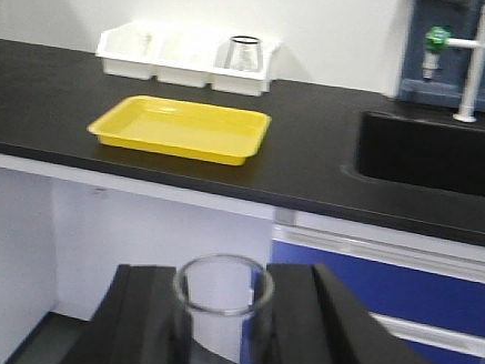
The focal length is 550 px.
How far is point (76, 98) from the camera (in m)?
1.324
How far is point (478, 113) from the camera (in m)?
1.402
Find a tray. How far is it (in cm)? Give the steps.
Position in the image: (202, 131)
Opposite edges: (102, 116), (261, 141)
Apparent size = √((261 - 102)² + (141 - 116)²) = 161 px
Actual size ≈ 33.2 cm
Distance = focal length · actual size / apparent size = 550 · 33.2 / 161 = 113.4 cm
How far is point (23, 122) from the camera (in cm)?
115.1
